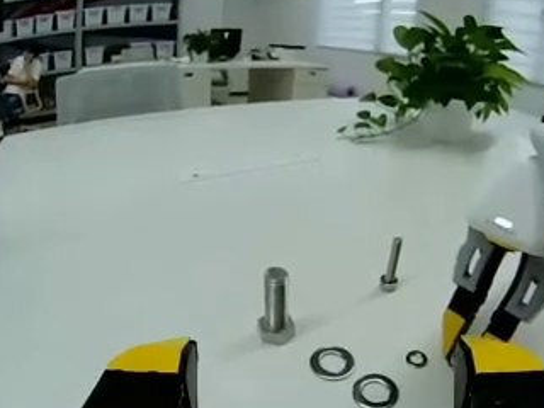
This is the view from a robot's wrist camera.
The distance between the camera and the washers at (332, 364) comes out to 27.2 centimetres.
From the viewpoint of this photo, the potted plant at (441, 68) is 84.7 centimetres away.
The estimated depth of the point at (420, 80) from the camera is 87.4 centimetres.
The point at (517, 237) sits 16.0 centimetres from the camera.
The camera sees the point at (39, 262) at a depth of 37.3 centimetres.
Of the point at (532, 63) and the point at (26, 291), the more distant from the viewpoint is the point at (532, 63).
